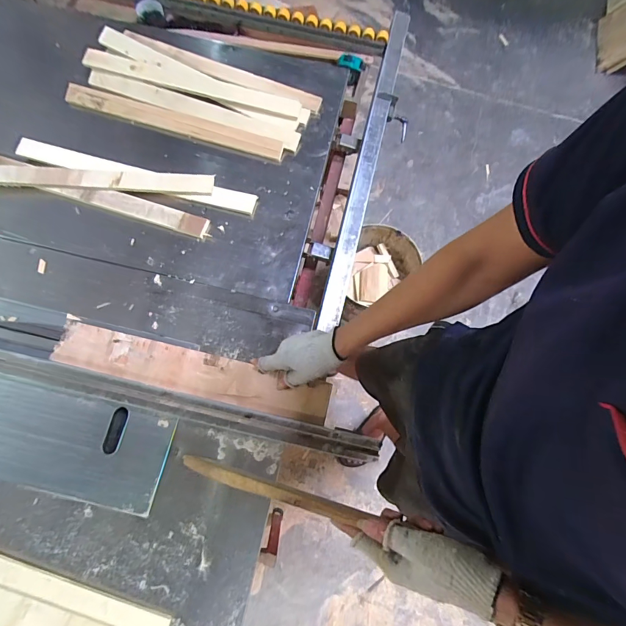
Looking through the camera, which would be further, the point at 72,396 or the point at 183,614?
the point at 72,396

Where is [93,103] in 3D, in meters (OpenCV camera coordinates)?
(-0.466, -0.446, 0.769)

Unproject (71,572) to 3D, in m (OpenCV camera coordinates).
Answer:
(-0.370, 0.398, 0.554)

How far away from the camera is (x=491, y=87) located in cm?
157.7

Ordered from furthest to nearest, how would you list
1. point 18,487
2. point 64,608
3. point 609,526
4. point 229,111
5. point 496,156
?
point 496,156
point 229,111
point 18,487
point 64,608
point 609,526

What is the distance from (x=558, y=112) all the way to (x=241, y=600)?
194.7cm

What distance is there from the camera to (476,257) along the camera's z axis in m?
0.425

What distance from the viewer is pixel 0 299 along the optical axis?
663 mm

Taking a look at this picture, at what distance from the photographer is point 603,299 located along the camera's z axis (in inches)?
8.64

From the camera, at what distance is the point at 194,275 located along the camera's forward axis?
690mm

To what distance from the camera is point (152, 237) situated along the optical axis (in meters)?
0.708

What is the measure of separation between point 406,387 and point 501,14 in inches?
75.93

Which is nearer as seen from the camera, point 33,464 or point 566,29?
point 33,464

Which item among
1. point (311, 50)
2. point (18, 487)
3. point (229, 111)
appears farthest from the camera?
point (311, 50)

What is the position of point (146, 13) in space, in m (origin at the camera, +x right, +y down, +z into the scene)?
(-0.415, -0.746, 0.899)

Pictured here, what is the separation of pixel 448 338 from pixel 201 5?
0.980m

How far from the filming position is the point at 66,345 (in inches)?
25.21

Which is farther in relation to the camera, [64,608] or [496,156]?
[496,156]

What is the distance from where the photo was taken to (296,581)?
1185mm

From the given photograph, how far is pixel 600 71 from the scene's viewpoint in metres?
1.524

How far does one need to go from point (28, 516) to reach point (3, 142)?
71.6 centimetres

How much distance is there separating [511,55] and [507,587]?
198.4cm

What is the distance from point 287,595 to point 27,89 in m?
1.536
